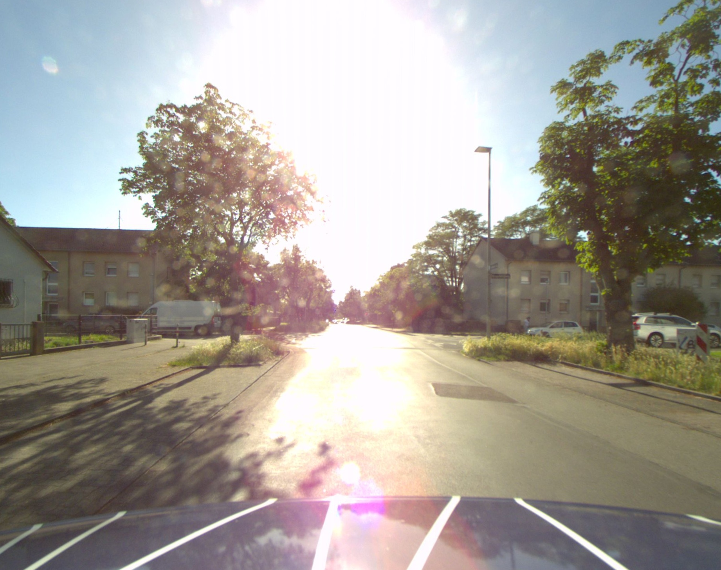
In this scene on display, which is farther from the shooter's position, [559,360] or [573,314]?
[573,314]

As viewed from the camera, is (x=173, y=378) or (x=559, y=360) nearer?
(x=173, y=378)

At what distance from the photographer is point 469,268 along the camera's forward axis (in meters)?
43.6

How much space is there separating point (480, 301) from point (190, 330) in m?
29.9

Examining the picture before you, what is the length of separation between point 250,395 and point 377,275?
217 ft

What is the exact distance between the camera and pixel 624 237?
9.87 meters

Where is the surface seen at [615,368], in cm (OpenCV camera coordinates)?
(685, 231, 1000)

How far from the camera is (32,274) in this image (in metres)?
13.2

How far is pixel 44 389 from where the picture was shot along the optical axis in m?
6.62

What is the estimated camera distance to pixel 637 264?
34.9 ft

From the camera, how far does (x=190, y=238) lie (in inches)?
451

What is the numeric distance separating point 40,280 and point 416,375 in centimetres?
1511

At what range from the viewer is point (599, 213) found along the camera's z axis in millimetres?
10396

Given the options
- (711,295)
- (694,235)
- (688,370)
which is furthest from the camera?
(711,295)

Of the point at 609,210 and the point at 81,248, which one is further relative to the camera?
the point at 81,248

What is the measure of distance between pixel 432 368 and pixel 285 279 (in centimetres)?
2598

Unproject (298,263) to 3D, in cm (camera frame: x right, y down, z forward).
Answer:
(-620, -203, 3490)

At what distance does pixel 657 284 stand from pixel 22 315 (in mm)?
49224

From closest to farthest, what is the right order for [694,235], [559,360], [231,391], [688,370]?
[231,391] → [688,370] → [694,235] → [559,360]

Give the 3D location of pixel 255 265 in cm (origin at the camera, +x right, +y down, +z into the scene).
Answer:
(-1111, -196, 3676)

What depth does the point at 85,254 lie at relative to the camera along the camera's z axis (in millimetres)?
31453

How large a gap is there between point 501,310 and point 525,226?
74.1 feet

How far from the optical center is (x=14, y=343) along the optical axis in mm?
12093
